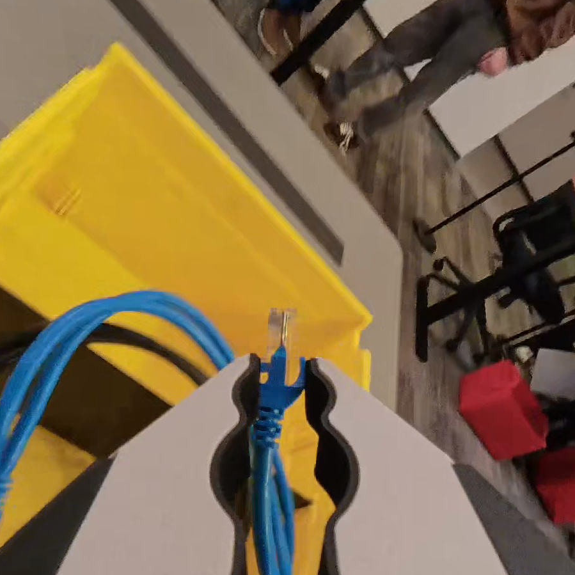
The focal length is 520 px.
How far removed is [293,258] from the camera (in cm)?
33.9

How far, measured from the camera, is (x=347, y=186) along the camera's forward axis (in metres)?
0.74

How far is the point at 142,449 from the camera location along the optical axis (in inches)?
3.61

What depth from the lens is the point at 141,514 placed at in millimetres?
76

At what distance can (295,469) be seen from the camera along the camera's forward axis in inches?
11.20

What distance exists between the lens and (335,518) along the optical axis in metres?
0.08

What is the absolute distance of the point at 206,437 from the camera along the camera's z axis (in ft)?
0.31

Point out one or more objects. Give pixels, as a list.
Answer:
- blue ethernet cord (270, 496)

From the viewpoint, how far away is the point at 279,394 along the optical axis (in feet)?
0.44
